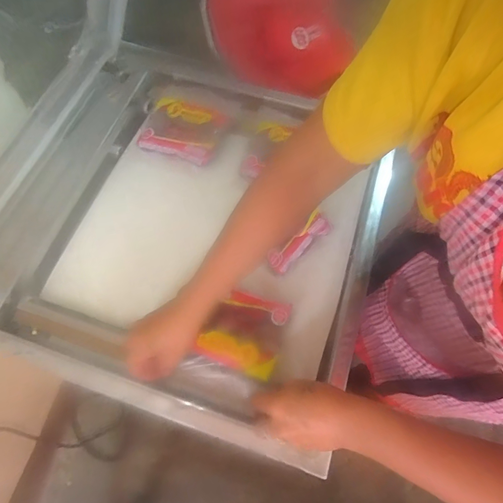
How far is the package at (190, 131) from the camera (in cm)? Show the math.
Edges: (151, 114), (225, 136)
Real size ≈ 13.4 cm
Size in the image = √((225 - 151)² + (136 - 114)²) = 77 px
Focal length ≈ 340 px
Depth = focal length · real size / size in the image = 340 · 13.4 / 77 = 59.2 cm
